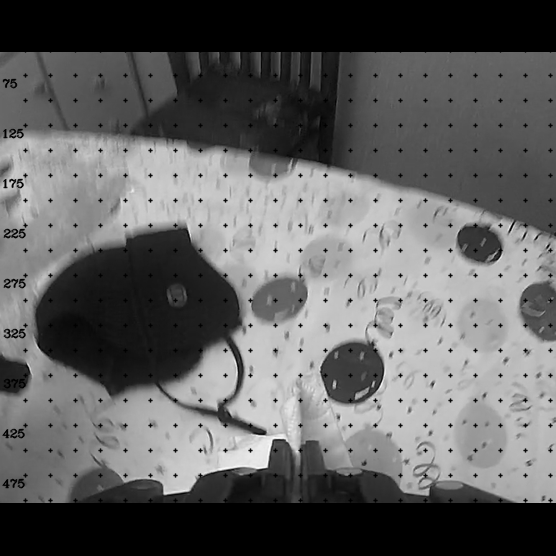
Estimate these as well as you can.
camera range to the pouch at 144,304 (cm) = 28.5
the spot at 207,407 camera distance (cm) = 26.2
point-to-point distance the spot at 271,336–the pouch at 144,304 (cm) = 8.3
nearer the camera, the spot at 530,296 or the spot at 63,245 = spot at 530,296
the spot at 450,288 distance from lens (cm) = 30.3
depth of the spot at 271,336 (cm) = 28.8
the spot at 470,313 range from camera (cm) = 28.8
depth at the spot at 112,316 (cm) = 27.9
